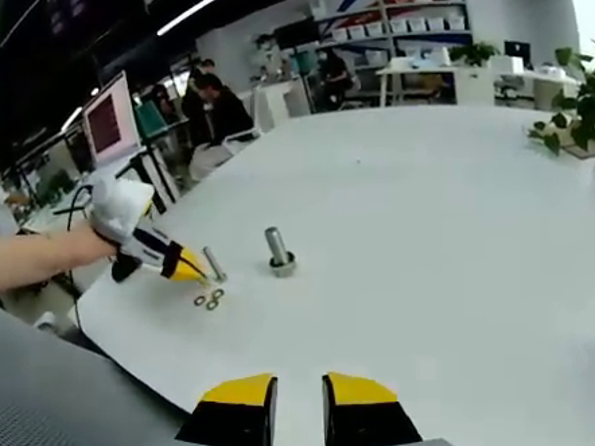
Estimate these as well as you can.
the surface at (x=214, y=35) z distance from camera: 187.8 in
less depth (the surface at (x=151, y=193) vs the surface at (x=485, y=302)): The surface at (x=485, y=302)
the table located at (x=483, y=237) distance from lens: 13.3 in
more distant of the surface at (x=199, y=342) / the surface at (x=237, y=33): The surface at (x=237, y=33)
the surface at (x=470, y=322) camera range: 9.6 in
measured depth of the surface at (x=517, y=228): 13.1 in
